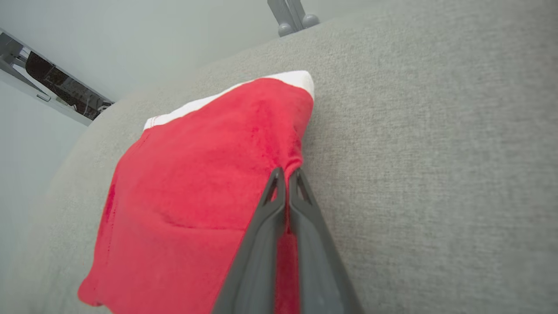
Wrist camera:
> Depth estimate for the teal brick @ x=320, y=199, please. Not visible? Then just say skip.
skip
> How much distance separates the camera from the point at x=369, y=213?
11.6 cm.
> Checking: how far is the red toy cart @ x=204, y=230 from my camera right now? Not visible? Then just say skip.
skip
> Where in the image do you see the garment, and how far from the camera (in cm)? Not visible? Then just say skip.
x=196, y=196, 13.4 cm
